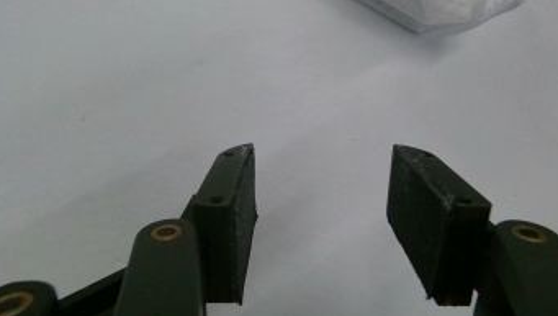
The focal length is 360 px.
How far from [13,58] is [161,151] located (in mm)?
78

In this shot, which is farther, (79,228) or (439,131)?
(439,131)

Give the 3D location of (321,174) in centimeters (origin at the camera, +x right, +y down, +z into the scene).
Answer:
(1.9, 0.7, 15.5)

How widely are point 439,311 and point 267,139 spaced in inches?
3.92

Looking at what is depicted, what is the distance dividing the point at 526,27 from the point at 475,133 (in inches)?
3.97

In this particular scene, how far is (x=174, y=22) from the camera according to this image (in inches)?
7.07

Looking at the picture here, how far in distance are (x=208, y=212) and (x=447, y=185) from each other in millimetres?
53

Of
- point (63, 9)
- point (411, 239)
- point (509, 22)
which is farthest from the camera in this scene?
point (509, 22)

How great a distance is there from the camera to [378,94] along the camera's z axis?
17.9 cm

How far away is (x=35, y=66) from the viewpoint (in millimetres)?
158

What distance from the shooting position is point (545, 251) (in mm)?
63

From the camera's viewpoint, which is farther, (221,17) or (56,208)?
(221,17)

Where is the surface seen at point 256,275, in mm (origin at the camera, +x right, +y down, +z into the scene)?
(-9, 44, 133)

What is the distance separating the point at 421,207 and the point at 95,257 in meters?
0.112

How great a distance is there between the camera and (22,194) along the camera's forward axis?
0.133 metres

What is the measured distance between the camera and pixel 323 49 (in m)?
0.186

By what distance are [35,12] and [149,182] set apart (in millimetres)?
103

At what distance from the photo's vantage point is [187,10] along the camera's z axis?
0.184m

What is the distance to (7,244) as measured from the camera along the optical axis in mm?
125

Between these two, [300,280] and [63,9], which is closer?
[300,280]

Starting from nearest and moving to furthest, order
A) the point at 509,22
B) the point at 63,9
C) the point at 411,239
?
the point at 411,239 < the point at 63,9 < the point at 509,22

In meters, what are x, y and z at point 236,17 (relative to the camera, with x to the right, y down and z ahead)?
(-0.022, -0.073, 0.187)

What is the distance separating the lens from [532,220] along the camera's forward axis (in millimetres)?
162
